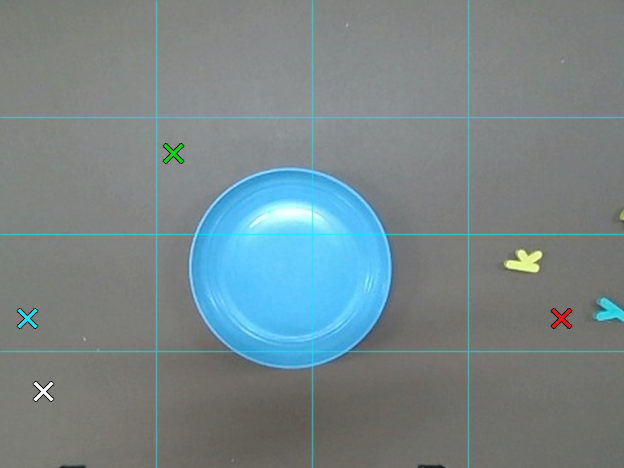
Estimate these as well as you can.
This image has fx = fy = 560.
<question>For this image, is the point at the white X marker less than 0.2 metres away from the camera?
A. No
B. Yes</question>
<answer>A</answer>
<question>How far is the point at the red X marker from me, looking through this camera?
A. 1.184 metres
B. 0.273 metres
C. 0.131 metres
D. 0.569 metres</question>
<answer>D</answer>
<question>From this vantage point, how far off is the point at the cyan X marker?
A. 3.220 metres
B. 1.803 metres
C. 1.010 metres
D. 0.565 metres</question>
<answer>D</answer>
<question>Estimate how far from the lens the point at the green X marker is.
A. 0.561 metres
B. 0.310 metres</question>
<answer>A</answer>
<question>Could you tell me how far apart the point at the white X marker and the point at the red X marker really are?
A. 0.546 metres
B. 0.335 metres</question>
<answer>A</answer>
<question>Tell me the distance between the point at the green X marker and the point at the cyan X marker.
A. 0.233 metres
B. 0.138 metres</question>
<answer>A</answer>
